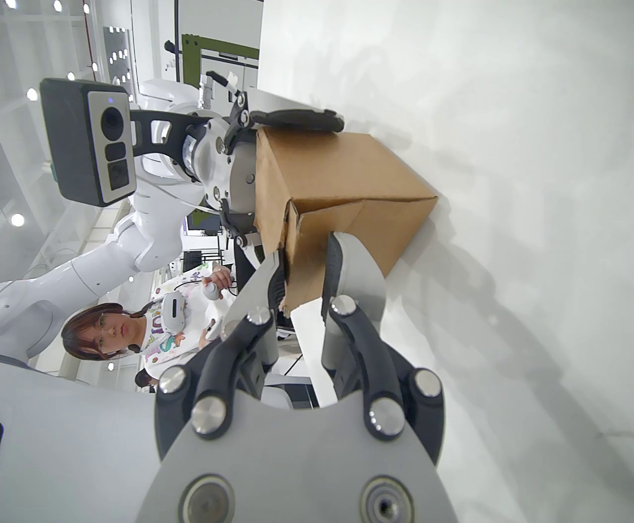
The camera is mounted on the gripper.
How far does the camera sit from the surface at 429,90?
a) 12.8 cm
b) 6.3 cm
a
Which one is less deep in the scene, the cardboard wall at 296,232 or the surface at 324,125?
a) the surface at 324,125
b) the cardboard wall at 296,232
b
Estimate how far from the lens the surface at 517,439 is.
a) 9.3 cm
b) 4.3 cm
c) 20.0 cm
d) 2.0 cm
a
